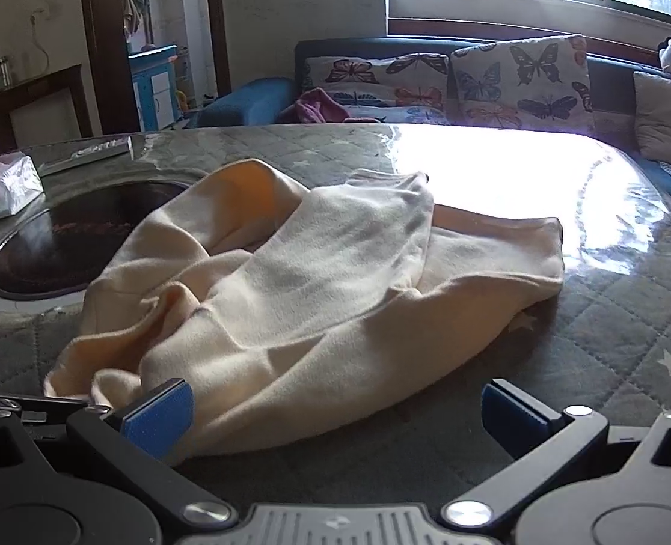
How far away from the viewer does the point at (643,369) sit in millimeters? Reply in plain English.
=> The depth is 201 mm.
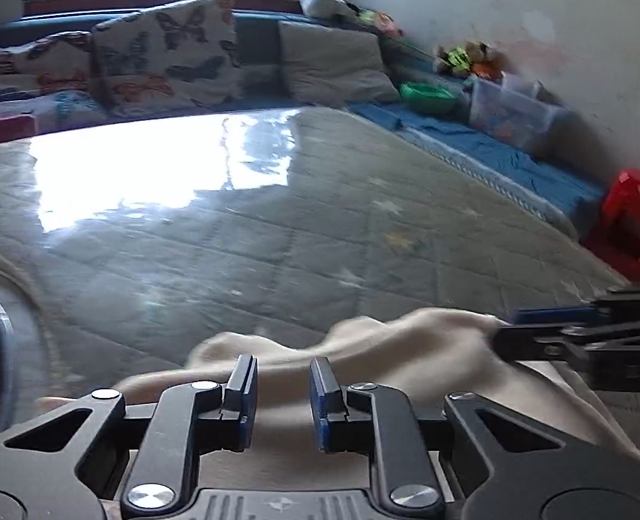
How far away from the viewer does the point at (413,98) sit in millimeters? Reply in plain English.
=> The depth is 2001 mm.
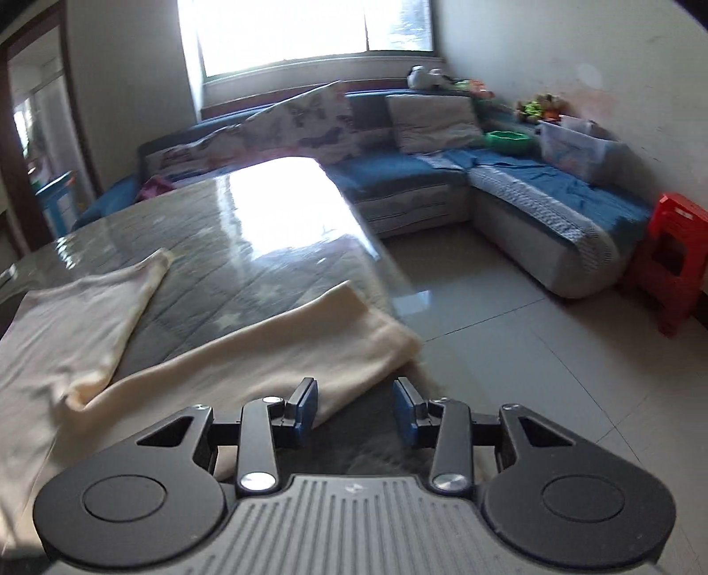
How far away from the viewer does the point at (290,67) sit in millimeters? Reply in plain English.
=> The depth is 2026 mm.
